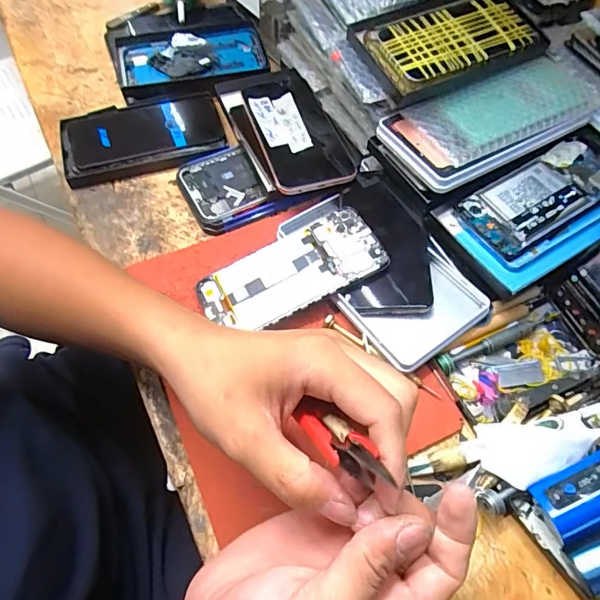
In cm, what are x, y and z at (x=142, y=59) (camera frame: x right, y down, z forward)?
(-18.4, -28.1, 52.9)

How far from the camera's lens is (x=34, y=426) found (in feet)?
1.231

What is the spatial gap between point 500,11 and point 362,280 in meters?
0.302

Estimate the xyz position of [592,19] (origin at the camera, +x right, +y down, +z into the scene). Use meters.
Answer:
(0.254, -0.243, 0.393)

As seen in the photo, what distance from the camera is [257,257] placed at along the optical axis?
40.9 cm

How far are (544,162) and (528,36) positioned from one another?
12.1 centimetres

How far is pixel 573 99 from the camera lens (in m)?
0.412

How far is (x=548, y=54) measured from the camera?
437mm

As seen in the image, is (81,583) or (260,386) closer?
(260,386)

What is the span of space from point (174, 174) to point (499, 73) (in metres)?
0.336

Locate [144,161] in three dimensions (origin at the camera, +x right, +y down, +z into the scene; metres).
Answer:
(-0.162, -0.145, 0.473)

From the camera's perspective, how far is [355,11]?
0.435m

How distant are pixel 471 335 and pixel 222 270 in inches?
8.76

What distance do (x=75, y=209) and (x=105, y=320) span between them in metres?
0.229

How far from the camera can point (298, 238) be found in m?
0.409

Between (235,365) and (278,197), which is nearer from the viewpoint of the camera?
(235,365)

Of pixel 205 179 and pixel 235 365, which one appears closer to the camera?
pixel 235 365

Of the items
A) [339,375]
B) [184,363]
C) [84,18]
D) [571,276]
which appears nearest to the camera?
[339,375]

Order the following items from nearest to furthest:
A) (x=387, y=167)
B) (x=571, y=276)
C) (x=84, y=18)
(x=571, y=276)
(x=387, y=167)
(x=84, y=18)

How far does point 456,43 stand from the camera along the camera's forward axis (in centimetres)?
42.1

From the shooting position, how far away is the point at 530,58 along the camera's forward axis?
43.3cm

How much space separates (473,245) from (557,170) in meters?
0.115

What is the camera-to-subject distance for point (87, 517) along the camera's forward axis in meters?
0.381
